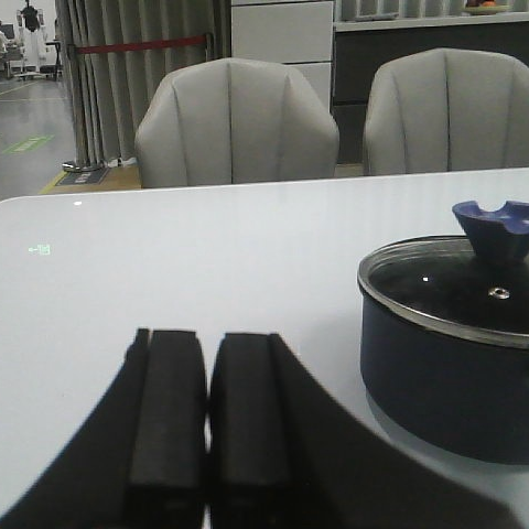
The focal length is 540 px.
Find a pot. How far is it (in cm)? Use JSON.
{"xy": [464, 336], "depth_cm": 30.0}
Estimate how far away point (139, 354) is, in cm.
10.3
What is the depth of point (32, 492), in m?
0.07
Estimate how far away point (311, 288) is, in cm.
55.5
